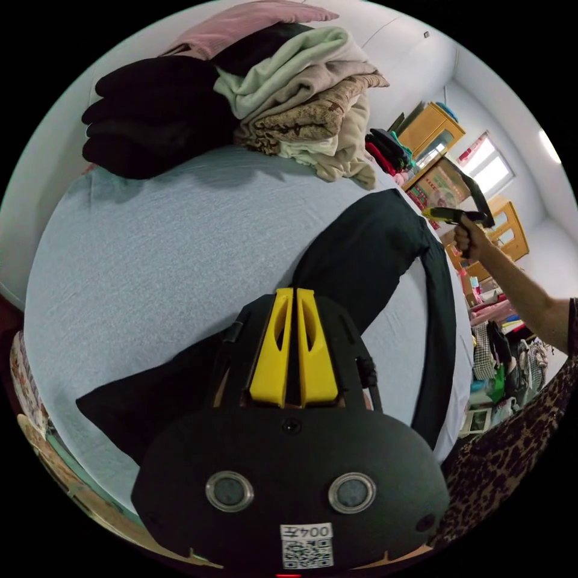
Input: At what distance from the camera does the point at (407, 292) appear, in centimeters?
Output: Looks like 37.9 cm.
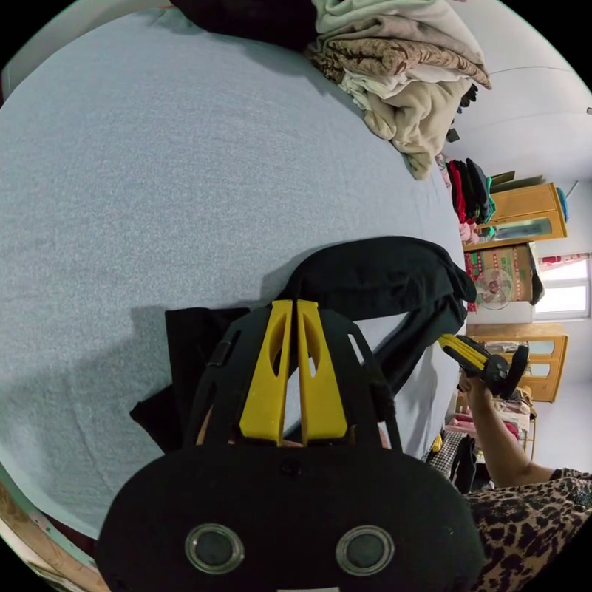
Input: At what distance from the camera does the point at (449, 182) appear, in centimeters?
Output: Looks like 141.1 cm.
